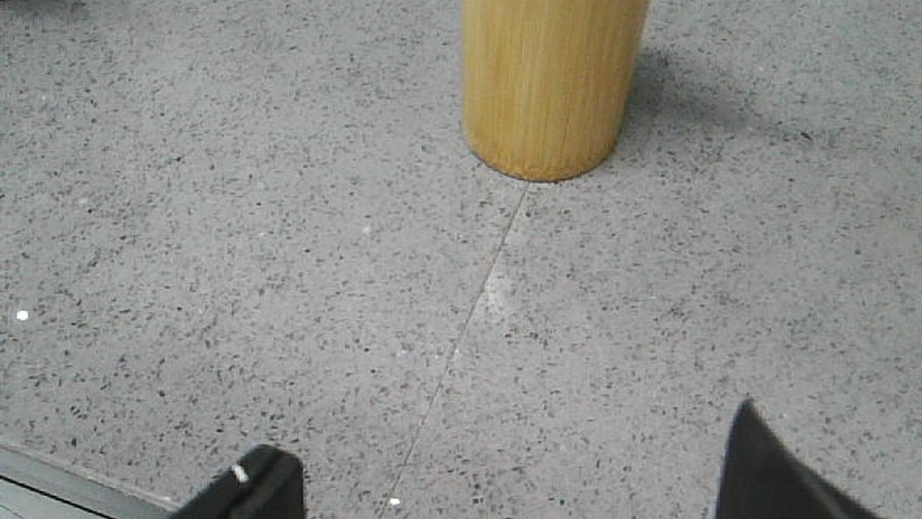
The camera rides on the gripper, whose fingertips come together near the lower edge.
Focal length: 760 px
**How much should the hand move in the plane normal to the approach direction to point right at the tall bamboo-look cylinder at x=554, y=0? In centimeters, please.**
1.9 centimeters right, 7.0 centimeters up

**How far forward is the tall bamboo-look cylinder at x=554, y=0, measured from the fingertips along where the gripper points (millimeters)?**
210 millimeters

